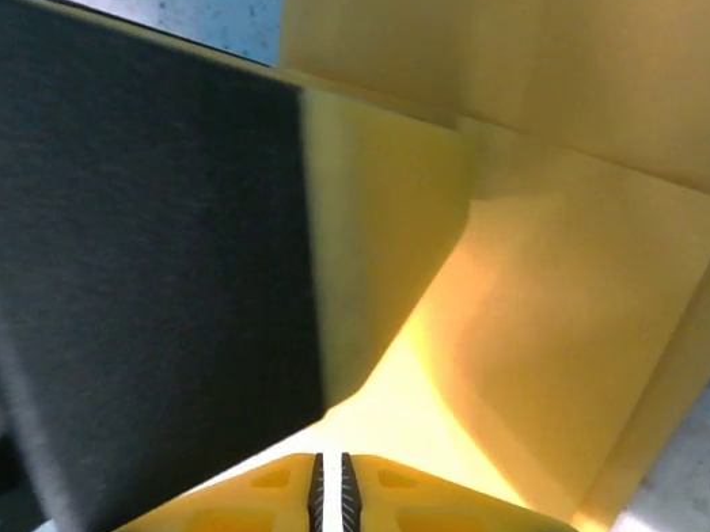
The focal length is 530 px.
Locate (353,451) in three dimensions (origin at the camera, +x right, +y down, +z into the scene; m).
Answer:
(0.000, 0.047, 0.133)

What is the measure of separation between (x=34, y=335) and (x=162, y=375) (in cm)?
1.2

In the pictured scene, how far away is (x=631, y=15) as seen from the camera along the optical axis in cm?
7.3

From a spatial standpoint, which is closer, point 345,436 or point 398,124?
point 398,124

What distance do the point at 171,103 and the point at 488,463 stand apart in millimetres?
93

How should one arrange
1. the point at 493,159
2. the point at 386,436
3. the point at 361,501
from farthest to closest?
1. the point at 386,436
2. the point at 493,159
3. the point at 361,501

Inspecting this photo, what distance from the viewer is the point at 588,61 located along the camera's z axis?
7.8 cm

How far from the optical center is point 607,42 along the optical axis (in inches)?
2.99

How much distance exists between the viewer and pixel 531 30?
0.082m

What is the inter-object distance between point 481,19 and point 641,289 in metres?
0.049

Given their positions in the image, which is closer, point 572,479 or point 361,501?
point 361,501

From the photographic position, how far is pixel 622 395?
0.087 metres

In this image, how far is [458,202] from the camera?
0.261 ft

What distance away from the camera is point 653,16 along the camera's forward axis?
0.236 ft

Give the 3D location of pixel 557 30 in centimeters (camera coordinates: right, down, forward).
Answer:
(2.9, -3.4, 8.0)

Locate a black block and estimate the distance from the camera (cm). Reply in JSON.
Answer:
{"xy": [94, 262], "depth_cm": 4.6}

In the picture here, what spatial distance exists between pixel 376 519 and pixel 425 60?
7.4 centimetres

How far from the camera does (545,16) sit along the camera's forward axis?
80mm
